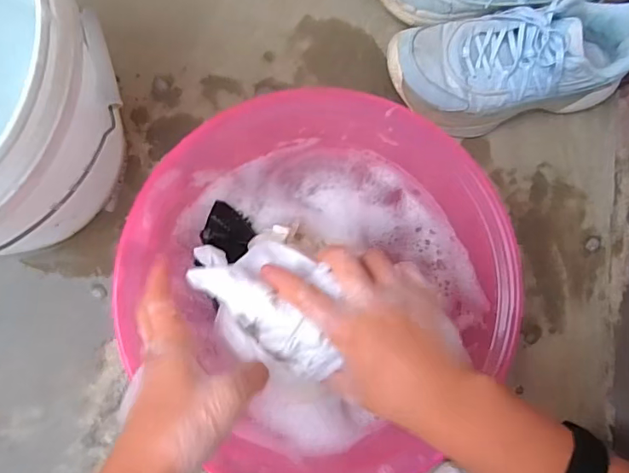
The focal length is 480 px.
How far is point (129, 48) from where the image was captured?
19.70 inches

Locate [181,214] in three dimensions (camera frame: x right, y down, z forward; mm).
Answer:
(-117, -18, 429)

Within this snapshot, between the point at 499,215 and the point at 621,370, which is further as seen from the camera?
the point at 621,370

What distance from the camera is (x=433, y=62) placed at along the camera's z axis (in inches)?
19.89

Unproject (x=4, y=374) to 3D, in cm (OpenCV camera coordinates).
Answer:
(-30.3, 13.6, 47.3)

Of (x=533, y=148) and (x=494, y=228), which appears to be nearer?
(x=494, y=228)

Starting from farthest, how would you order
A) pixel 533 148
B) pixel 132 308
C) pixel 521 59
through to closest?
pixel 533 148 → pixel 521 59 → pixel 132 308

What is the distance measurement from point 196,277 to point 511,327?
28.1 cm

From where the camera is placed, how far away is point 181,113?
514mm

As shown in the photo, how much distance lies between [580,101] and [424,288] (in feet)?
1.153

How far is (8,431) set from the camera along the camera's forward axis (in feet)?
1.542

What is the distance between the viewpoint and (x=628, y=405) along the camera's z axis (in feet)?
1.758

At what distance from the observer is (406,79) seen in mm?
506

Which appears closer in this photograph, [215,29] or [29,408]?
[29,408]

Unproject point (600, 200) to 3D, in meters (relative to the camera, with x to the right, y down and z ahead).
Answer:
(0.351, -0.043, 0.592)

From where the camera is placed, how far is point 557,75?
1.630 feet

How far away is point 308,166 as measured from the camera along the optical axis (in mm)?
487

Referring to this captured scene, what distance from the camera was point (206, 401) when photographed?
277mm

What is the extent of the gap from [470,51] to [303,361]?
36.5cm

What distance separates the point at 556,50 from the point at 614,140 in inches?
6.97

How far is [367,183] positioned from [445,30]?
6.98 inches

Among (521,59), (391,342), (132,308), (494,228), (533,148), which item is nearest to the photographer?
(391,342)

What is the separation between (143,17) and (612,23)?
48.0cm
